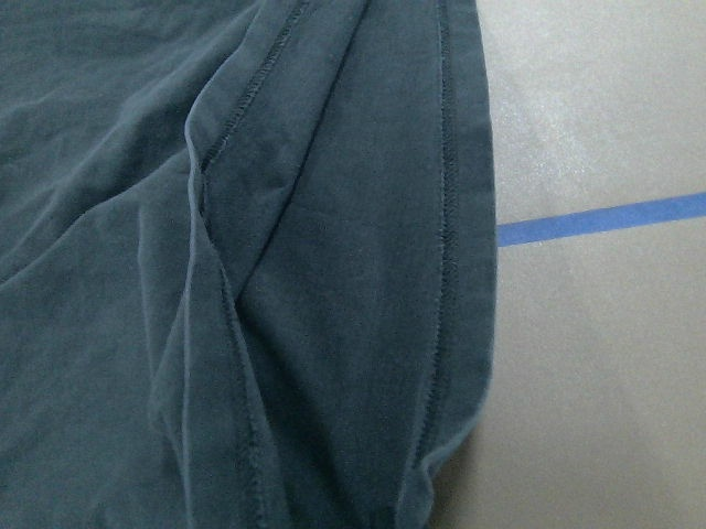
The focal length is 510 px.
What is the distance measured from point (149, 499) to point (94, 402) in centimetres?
5.2

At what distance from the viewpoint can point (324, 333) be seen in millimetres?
210

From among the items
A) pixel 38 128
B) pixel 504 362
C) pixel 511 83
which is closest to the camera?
pixel 504 362

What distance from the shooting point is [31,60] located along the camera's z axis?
1.072 ft

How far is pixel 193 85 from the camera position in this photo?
27.0cm

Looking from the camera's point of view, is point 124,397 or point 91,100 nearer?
point 124,397

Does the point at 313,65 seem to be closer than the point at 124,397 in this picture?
No

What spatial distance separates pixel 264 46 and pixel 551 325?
19.7cm

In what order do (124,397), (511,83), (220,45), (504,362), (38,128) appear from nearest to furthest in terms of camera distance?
(504,362) < (124,397) < (511,83) < (220,45) < (38,128)

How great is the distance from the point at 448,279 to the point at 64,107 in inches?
9.87

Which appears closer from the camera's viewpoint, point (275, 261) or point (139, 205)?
point (275, 261)

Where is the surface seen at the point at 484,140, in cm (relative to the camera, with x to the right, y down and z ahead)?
(5.9, -5.5, 23.0)

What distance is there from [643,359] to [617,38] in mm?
151

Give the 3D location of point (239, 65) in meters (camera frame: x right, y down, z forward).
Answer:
(-0.059, -0.102, 0.262)

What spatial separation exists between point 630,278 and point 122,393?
0.216 metres

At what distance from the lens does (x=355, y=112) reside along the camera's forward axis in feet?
0.817

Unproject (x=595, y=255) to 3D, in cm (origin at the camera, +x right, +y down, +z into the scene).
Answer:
(9.7, -0.3, 20.6)

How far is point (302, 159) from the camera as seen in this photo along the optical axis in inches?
9.50

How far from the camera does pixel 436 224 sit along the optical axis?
0.714ft

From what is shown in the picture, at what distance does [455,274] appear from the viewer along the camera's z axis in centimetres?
20.9

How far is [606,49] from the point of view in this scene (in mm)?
237

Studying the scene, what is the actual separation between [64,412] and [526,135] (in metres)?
0.241

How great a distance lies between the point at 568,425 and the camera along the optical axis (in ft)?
0.609
